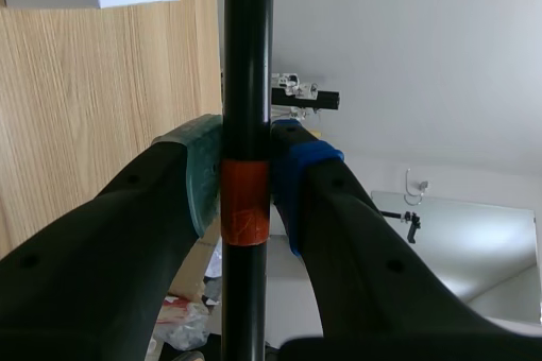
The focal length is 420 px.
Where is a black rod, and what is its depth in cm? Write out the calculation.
Pixel: (250, 9)
Edges: (223, 123), (269, 124)
Size in pixels = √((269 - 223)² + (124 - 123)²) = 46 px
Actual size ≈ 1.3 cm
Depth = focal length · actual size / size in pixels = 420 · 1.3 / 46 = 11.9 cm
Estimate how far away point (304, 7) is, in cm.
163.6
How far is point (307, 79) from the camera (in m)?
2.001
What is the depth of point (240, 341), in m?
0.121
